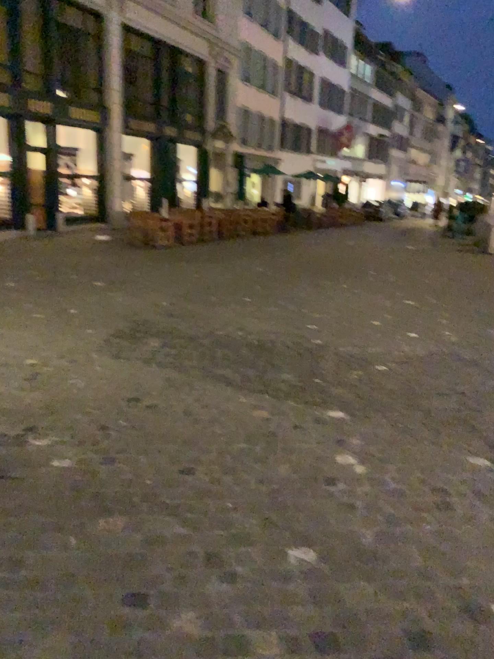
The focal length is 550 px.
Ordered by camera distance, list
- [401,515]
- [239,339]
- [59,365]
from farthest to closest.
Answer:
[239,339], [59,365], [401,515]

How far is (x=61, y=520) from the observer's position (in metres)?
2.16

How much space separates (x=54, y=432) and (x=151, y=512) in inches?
38.5

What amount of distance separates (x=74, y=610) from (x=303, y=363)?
8.76ft

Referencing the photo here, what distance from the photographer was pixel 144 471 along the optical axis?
8.39ft

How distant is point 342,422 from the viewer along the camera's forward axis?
10.2 feet

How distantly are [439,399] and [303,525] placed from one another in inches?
65.8

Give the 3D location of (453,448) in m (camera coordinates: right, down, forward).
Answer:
(1.07, 0.65, 2.83)

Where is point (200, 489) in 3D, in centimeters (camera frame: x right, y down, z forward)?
(-20, 73, 241)

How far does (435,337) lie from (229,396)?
2202mm

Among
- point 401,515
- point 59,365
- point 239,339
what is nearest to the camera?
point 401,515

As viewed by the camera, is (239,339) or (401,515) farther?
(239,339)

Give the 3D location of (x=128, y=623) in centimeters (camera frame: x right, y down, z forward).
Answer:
(-36, 91, 166)

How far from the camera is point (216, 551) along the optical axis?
1998 millimetres

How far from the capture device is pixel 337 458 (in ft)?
8.85

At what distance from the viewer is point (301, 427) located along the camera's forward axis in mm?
3045

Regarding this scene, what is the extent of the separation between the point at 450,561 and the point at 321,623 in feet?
1.90

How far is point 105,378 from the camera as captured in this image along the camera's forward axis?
3781 mm

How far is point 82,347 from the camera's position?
4.47 metres

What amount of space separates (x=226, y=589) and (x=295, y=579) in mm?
241

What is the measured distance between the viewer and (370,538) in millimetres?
2092

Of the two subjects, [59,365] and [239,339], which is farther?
[239,339]
